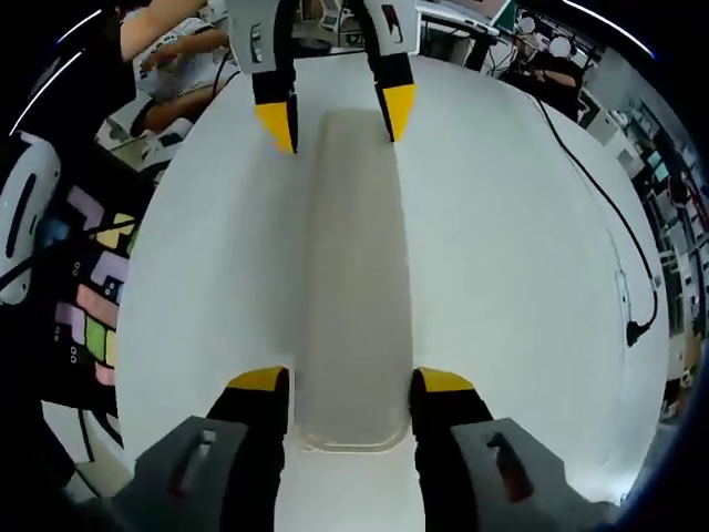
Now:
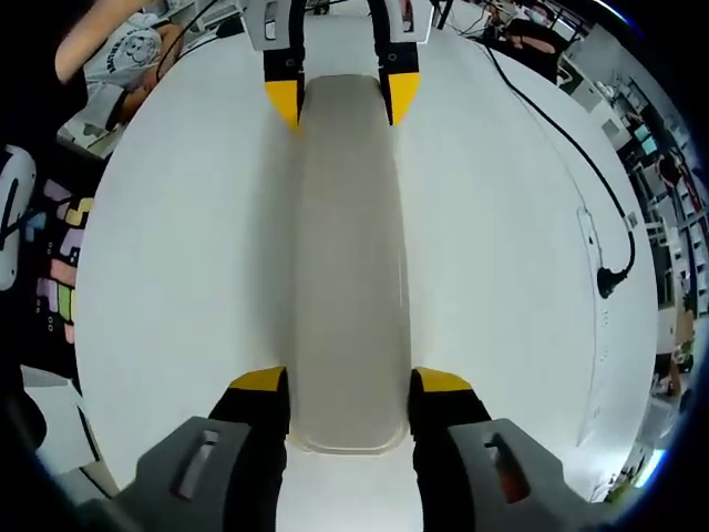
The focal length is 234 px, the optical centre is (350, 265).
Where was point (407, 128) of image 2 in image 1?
[513, 208]
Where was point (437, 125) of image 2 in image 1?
[531, 205]
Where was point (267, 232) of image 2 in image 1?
[422, 317]
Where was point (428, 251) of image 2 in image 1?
[535, 329]
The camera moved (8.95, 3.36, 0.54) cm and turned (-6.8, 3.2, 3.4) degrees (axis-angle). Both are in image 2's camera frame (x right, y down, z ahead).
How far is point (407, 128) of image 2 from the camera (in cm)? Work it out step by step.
In image 1: (513, 208)
Lens distortion: too large to triangulate
Depth by eye ≈ 16.7 cm
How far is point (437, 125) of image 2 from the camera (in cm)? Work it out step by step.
In image 1: (531, 205)
Lens distortion: too large to triangulate
Depth by eye ≈ 17.2 cm
